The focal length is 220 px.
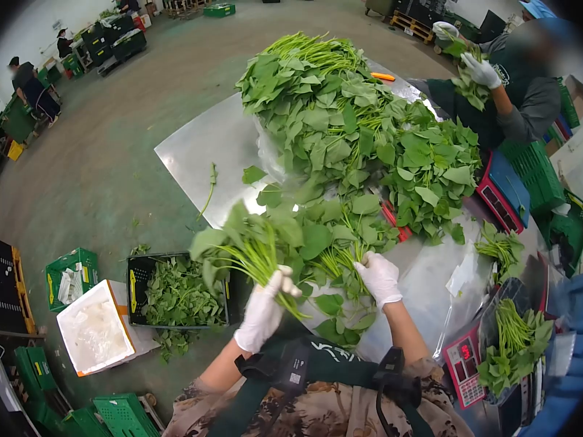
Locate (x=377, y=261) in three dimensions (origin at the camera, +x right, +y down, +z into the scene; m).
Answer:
(0.179, 0.090, 0.436)

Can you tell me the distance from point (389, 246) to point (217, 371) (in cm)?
47.0

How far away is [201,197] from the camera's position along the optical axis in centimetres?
56.7

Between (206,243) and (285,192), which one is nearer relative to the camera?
(206,243)

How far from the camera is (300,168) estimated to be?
53.5 cm

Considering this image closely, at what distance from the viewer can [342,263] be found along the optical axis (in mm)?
514

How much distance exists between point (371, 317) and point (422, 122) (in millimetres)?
692

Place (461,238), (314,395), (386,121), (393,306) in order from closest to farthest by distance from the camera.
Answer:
(314,395)
(393,306)
(386,121)
(461,238)

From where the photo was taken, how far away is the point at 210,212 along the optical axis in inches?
22.06

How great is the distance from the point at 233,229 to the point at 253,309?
148 mm

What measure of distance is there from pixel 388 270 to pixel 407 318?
109 millimetres

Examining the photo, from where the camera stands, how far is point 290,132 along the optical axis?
0.473 metres

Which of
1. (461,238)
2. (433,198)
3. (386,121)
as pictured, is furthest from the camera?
(461,238)

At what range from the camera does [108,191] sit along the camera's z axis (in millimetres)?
1332

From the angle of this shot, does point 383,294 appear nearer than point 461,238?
Yes

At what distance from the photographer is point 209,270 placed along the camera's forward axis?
381 millimetres

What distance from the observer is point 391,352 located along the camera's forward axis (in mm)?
229

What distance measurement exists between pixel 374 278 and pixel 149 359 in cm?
131.3

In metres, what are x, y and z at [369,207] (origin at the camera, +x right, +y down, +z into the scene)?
(0.200, -0.029, 0.545)

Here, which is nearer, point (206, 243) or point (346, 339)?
point (206, 243)

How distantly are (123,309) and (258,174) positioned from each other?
3.268 ft

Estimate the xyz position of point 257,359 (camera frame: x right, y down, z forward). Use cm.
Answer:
(-4.1, 17.3, 23.3)

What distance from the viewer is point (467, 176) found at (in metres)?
0.401
